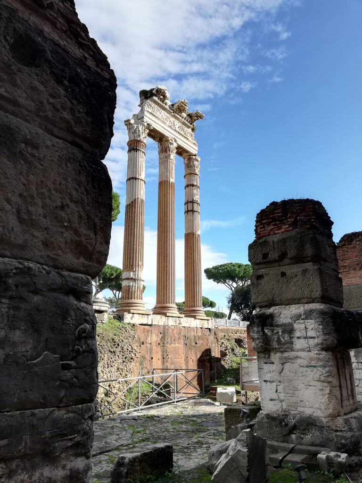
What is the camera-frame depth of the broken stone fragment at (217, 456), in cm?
375.4
